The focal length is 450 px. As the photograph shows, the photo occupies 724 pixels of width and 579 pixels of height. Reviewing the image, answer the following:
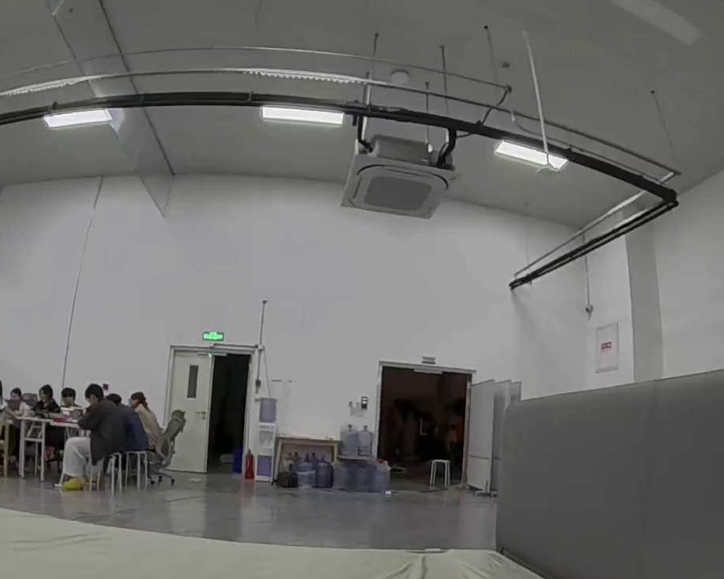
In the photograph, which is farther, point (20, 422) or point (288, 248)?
point (288, 248)

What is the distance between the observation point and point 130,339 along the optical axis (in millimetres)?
6889

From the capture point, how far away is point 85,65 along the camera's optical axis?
4.661 metres

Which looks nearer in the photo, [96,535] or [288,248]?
[96,535]

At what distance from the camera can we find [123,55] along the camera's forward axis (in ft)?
15.785

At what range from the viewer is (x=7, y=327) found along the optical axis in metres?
6.562

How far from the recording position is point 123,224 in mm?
7448

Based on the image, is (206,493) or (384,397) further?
(384,397)

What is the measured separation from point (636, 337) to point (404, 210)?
16.432 ft

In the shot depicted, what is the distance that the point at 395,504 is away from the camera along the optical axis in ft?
17.284

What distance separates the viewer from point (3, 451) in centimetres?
398.4

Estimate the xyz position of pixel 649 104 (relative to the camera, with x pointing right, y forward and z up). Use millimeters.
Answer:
(3849, 5151, 2805)

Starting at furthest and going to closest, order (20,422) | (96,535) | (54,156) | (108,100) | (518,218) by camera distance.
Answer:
(518,218) > (54,156) > (20,422) > (108,100) > (96,535)

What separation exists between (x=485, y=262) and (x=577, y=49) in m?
4.438

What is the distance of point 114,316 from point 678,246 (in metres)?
10.022

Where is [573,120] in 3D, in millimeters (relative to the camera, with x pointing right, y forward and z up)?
(2939, 5795, 2568)

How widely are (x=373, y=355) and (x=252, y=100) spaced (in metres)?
4.707

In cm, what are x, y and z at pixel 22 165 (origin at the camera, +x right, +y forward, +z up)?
(-626.8, 682.7, 279.7)

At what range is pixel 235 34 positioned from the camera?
4.851m

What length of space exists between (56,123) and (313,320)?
5.349m

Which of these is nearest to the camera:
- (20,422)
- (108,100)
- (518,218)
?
(108,100)

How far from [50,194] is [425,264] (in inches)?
289.87

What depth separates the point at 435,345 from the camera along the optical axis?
767.7 centimetres
